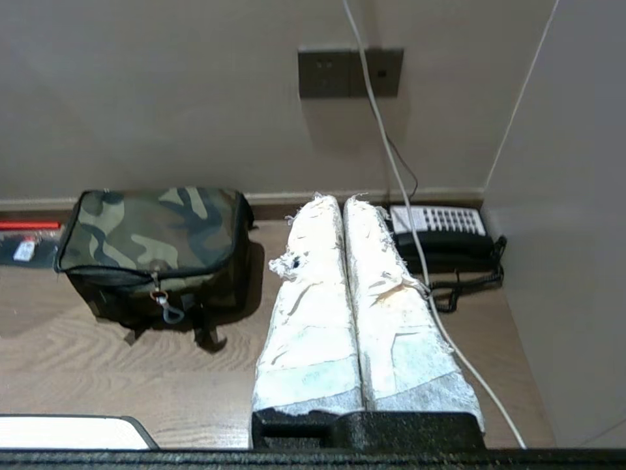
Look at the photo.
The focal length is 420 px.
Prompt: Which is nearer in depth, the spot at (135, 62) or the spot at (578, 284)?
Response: Closer: the spot at (578, 284)

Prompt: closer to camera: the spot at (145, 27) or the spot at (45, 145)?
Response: The spot at (145, 27), it seems.

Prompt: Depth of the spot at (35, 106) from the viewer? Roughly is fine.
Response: It's about 78 cm away.

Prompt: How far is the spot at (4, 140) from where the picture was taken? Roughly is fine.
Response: Depth: 83 cm.

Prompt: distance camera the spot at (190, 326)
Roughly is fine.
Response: Depth: 83 cm.

